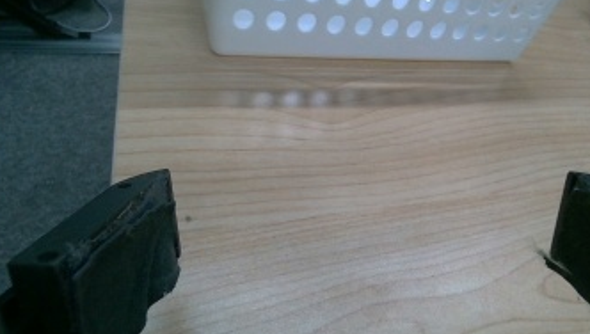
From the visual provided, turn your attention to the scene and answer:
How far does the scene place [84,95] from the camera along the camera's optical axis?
101.8 centimetres

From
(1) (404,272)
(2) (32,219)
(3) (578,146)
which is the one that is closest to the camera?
(1) (404,272)

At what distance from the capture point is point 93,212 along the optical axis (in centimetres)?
7.0

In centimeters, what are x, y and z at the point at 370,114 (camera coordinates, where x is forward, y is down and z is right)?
(18.7, -2.6, 3.7)

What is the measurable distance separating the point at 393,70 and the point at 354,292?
0.134 metres

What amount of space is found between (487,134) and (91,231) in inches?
7.34

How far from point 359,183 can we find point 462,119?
77 millimetres

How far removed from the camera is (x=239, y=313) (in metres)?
0.122

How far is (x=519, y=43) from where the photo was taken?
0.232 meters

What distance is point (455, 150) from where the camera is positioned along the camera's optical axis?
0.181 meters

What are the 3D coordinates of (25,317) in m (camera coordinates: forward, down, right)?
(0.059, 0.022, -0.039)

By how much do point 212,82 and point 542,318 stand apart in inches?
6.72

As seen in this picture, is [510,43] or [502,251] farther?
[510,43]

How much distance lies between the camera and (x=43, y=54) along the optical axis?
108.8 centimetres

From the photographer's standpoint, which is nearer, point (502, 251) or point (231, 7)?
point (502, 251)

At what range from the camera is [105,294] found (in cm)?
6.5

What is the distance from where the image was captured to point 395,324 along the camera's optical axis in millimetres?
126

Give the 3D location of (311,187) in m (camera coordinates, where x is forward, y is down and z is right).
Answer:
(0.158, 0.008, 0.007)

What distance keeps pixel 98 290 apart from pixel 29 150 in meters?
0.993

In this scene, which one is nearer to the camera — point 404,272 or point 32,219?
point 404,272

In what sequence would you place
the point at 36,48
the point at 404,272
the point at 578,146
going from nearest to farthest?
1. the point at 404,272
2. the point at 578,146
3. the point at 36,48

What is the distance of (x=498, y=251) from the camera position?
0.150 meters
